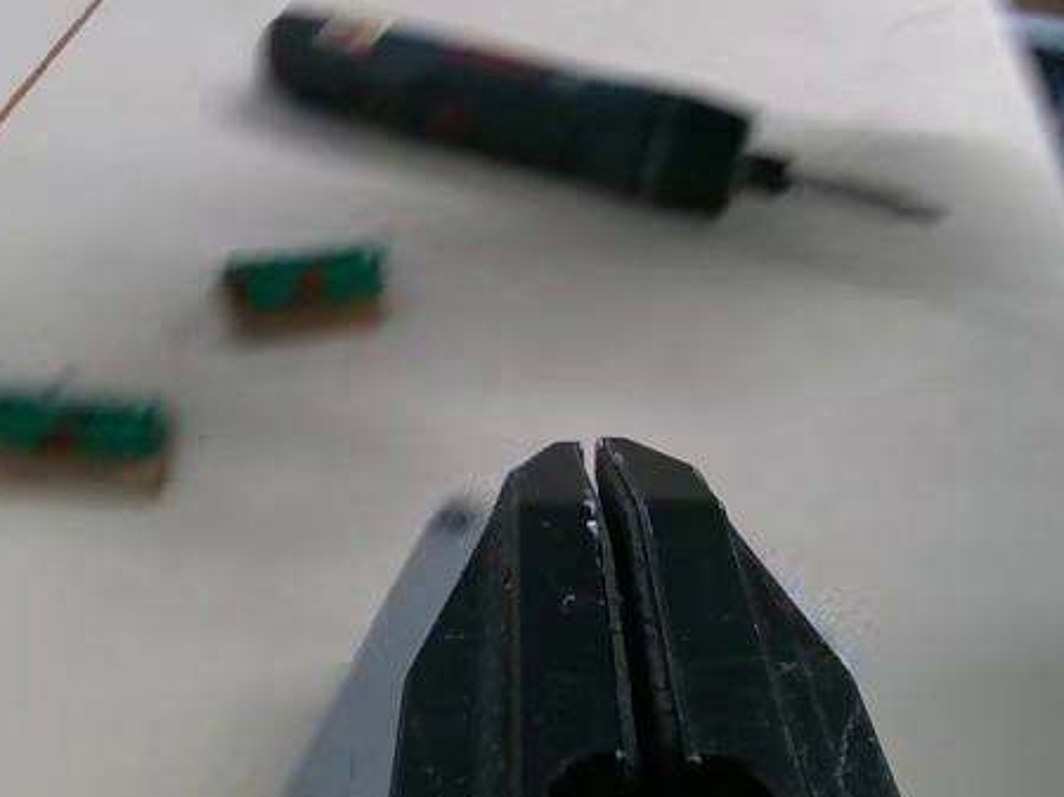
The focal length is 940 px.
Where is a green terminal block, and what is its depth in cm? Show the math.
Location: (329, 284)
Opposite edges: (228, 293), (384, 282)
Apparent size = √((384 − 228)² + (293 − 282)²) = 156 px
True size ≈ 4.4 cm
Depth = focal length × true size / apparent size = 940 × 4.4 / 156 = 26.5 cm
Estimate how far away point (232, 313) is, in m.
0.27
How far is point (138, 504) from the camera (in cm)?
23.2
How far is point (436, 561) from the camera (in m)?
0.17
